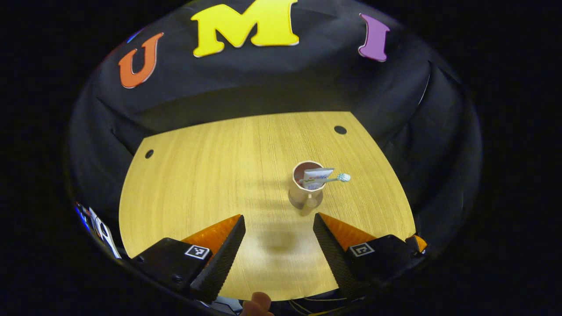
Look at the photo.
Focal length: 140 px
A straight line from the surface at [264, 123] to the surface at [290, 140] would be 12 cm long.
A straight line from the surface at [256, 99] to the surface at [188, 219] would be 43 cm long.
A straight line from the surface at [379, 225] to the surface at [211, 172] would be 45 cm long.
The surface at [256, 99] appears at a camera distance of 40 cm.
